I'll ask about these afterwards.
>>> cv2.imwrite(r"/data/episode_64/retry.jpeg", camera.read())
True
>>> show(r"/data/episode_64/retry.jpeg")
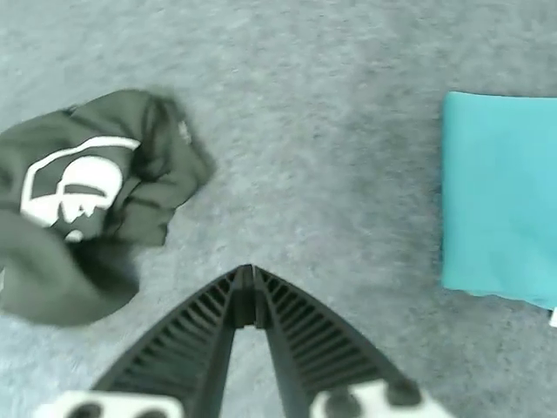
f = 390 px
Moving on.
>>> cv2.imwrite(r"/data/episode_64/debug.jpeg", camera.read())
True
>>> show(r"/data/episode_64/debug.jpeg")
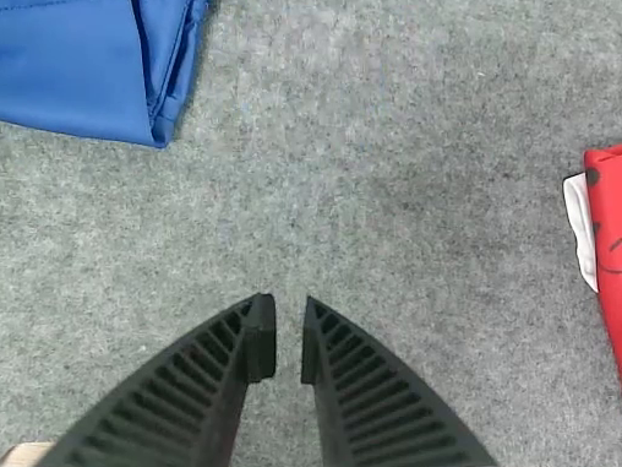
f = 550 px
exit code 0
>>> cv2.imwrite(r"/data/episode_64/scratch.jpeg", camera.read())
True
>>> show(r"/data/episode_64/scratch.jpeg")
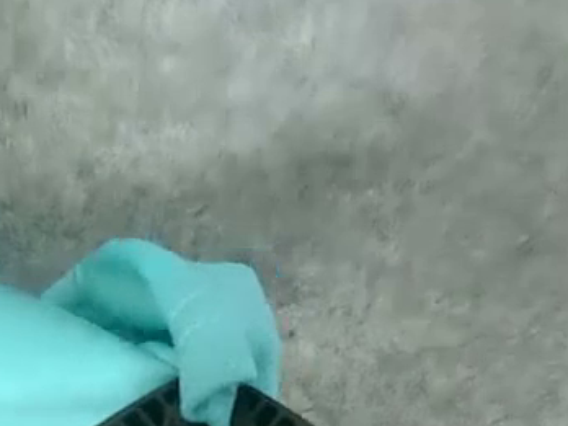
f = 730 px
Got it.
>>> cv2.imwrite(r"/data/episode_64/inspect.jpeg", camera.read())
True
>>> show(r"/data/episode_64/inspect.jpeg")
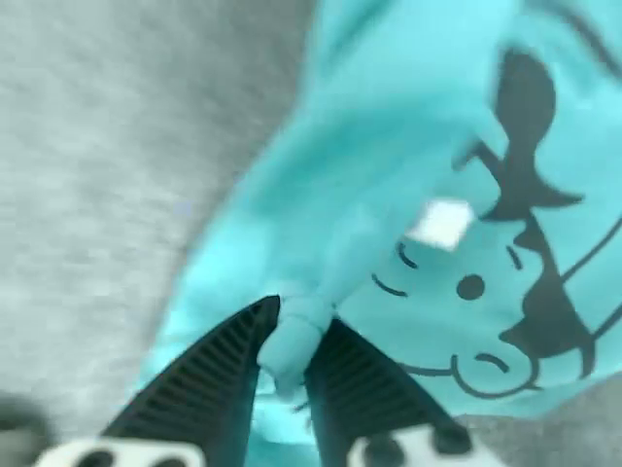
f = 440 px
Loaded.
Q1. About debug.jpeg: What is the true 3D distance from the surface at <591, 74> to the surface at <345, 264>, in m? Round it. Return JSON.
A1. {"estimate_m": 0.16}

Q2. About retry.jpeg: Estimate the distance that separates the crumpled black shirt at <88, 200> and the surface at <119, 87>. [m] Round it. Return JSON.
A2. {"estimate_m": 0.11}

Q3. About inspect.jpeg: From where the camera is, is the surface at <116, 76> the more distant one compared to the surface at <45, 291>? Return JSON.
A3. {"estimate": false}

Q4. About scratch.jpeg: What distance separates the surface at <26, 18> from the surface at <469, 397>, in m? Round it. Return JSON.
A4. {"estimate_m": 0.19}

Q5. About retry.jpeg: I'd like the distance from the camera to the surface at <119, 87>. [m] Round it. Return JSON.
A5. {"estimate_m": 0.33}

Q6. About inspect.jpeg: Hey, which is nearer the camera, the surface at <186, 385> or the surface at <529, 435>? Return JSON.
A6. {"estimate": "surface at <186, 385>"}

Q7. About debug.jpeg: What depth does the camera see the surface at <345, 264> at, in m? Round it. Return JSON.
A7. {"estimate_m": 0.26}

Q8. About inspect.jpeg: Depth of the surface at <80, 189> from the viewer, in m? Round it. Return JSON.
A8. {"estimate_m": 0.19}

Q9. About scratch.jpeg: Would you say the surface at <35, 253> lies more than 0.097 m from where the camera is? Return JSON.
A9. {"estimate": true}

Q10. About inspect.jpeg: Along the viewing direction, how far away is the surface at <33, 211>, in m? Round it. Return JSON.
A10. {"estimate_m": 0.20}

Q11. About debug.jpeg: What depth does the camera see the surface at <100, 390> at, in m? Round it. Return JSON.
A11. {"estimate_m": 0.25}

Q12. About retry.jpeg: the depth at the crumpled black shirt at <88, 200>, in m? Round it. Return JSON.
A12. {"estimate_m": 0.27}

